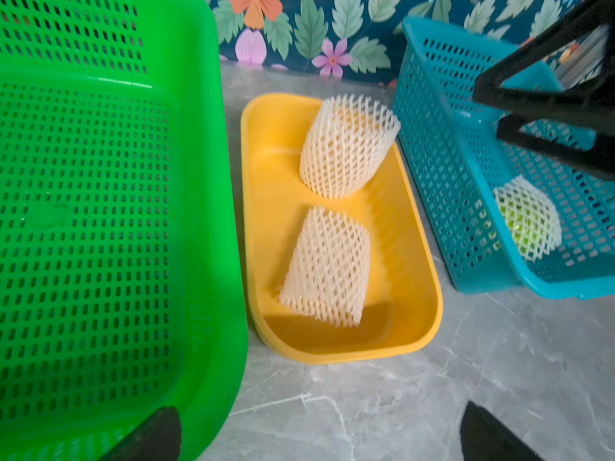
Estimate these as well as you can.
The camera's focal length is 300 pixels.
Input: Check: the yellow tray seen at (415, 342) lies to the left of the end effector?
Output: no
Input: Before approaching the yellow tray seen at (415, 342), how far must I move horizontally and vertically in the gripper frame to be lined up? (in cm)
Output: 6.8 right, 6.9 down
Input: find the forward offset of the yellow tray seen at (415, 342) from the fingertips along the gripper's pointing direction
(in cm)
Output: 11.0
